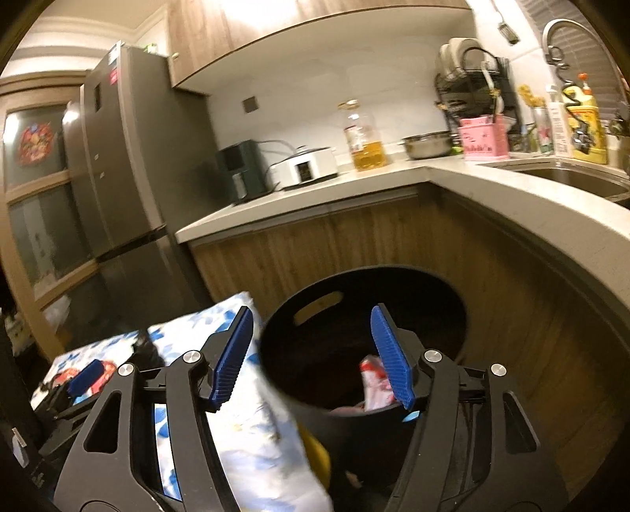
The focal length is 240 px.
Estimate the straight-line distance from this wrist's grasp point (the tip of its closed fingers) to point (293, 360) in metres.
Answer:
0.20

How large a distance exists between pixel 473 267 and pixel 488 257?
101 millimetres

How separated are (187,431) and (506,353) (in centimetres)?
50.3

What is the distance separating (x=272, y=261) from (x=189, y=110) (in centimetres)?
97.1

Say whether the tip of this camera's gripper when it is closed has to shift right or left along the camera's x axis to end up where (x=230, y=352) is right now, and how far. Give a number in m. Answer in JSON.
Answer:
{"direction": "left", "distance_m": 0.033}

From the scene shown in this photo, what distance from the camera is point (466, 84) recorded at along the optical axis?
0.74m

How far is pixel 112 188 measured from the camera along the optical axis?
2.417 feet

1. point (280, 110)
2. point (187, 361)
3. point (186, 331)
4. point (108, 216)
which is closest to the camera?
point (187, 361)

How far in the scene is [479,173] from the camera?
0.34m

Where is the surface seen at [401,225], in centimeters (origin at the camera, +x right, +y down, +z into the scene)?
(29.1, -8.1, 74.5)

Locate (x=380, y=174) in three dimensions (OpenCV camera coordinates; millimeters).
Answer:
(207, -232, 683)

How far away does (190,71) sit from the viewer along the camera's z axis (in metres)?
0.81

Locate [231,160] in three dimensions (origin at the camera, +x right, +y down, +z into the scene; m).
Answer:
(-0.396, -0.446, 1.078)

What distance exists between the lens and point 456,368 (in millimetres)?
64

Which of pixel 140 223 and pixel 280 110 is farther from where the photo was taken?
pixel 280 110

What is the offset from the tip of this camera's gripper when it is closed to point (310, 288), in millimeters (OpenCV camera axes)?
(-3, 15, 200)

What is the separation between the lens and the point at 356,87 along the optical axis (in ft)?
3.43

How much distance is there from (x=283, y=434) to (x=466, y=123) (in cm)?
87.4

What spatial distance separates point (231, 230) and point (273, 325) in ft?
2.17

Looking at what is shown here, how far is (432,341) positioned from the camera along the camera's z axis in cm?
27.4

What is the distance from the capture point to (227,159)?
1075 millimetres

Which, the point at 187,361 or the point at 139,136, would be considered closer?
the point at 187,361

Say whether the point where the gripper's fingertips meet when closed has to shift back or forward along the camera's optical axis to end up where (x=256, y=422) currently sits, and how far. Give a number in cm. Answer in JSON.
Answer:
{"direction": "forward", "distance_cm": 9.3}

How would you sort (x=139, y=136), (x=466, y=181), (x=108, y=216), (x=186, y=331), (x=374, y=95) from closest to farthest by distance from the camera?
(x=466, y=181) → (x=186, y=331) → (x=139, y=136) → (x=108, y=216) → (x=374, y=95)

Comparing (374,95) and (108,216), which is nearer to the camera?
(108,216)

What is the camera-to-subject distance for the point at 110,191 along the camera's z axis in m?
0.75

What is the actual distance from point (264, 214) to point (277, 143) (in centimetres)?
62.6
